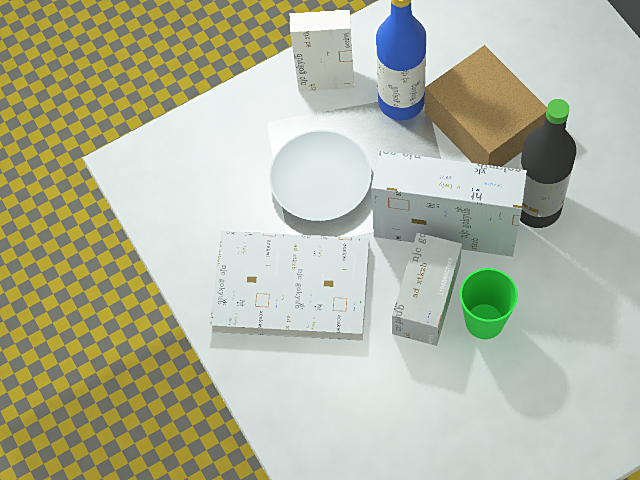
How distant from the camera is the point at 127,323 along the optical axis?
9.022ft

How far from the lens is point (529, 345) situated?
1935 millimetres

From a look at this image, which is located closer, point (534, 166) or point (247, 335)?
point (534, 166)

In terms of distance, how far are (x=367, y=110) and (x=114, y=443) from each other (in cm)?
95.4

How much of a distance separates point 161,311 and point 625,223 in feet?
3.660

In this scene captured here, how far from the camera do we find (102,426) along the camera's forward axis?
104.67 inches

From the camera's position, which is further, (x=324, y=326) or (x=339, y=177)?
(x=339, y=177)

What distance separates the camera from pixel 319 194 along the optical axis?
2.055 m

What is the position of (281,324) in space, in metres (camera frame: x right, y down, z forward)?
(-0.057, 0.126, 1.941)

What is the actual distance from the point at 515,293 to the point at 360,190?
0.321 meters

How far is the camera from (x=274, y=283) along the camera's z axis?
196.9cm

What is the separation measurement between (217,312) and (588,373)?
55.8 centimetres

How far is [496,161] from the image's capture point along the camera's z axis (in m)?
2.026

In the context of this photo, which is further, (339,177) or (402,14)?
(339,177)

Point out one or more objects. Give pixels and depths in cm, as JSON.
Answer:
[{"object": "bowl", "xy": [320, 175], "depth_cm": 206.9}, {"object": "bottle", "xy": [547, 167], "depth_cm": 184.0}]

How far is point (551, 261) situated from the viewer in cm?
199.0

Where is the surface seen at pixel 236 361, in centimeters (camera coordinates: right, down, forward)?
(-12.5, 18.2, 195.2)

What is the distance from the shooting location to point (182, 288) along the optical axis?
6.584 feet
